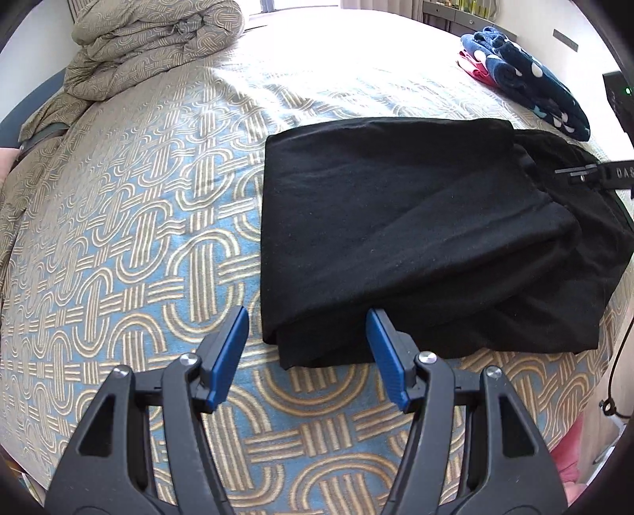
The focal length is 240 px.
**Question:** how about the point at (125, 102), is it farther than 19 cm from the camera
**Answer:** Yes

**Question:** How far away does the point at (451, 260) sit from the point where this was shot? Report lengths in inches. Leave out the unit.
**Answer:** 4.7

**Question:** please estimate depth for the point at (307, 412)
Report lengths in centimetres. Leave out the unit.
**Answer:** 11.7

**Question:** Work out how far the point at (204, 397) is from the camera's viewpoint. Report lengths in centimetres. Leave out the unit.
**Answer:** 6.4

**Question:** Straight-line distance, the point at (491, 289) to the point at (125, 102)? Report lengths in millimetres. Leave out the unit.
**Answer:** 791

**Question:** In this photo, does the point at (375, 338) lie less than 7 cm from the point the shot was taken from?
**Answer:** No

